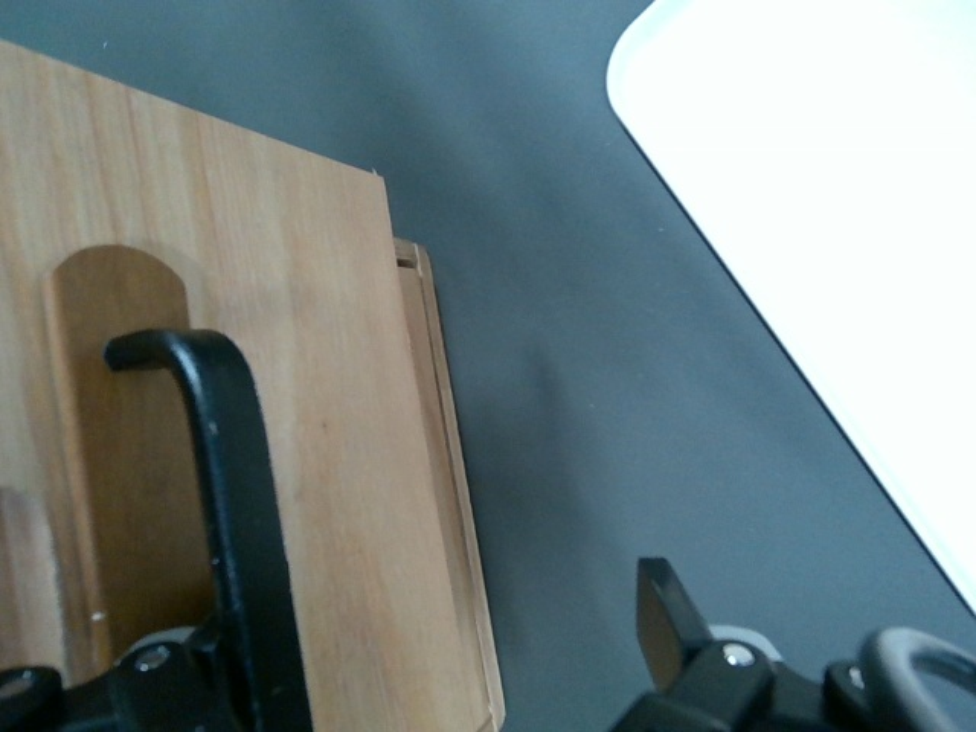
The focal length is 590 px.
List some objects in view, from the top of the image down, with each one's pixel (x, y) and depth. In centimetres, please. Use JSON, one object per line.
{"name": "white board", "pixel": [825, 150], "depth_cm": 28.6}
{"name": "wooden box", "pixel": [290, 253], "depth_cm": 19.7}

